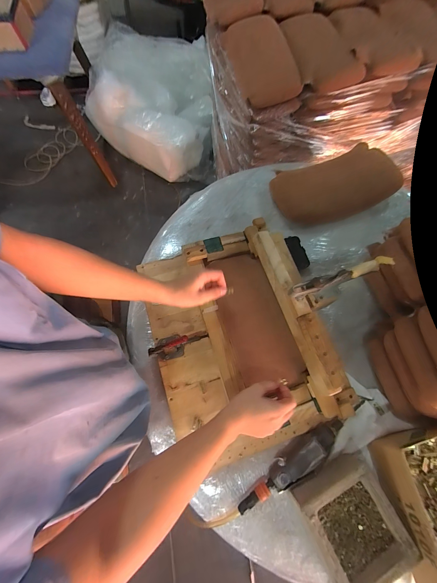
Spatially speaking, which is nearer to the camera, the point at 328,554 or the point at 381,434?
the point at 328,554

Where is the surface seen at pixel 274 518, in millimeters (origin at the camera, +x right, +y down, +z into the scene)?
(118, 483, 500)

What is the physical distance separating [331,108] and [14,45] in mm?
1570

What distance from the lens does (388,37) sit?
85.4 cm

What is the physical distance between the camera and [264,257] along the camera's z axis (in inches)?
23.70

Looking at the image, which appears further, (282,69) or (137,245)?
(137,245)

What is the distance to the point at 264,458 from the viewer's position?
21.21 inches

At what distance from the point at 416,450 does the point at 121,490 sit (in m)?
0.64

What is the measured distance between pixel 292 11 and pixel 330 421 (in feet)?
4.80

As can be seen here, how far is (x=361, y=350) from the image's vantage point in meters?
0.64

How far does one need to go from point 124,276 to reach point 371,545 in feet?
2.36

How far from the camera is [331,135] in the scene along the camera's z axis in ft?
3.17

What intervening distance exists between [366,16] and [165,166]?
4.016 feet

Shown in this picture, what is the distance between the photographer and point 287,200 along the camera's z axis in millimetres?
769

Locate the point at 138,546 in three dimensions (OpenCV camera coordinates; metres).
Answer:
(-0.092, 0.292, 0.269)

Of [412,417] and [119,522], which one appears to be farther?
[412,417]

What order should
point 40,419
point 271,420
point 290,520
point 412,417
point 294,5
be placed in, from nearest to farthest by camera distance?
point 40,419 < point 271,420 < point 290,520 < point 412,417 < point 294,5

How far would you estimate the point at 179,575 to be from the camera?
40.47 inches

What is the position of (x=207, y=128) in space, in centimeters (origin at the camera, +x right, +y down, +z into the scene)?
(-8.2, -116.3, 167.6)

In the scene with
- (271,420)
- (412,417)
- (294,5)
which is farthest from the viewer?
(294,5)

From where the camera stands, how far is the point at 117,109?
146.1 centimetres

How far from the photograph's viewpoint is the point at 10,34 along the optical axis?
1.13 m

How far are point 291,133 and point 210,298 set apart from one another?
81.5cm
